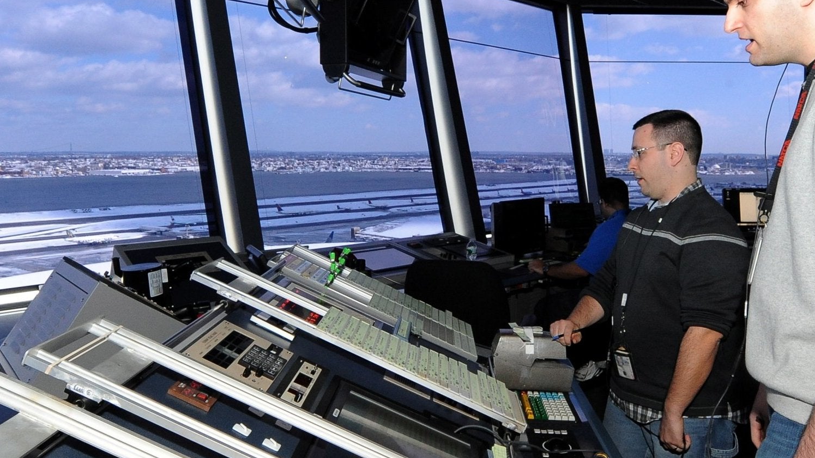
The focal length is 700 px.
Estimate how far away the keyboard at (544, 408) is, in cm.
192.2
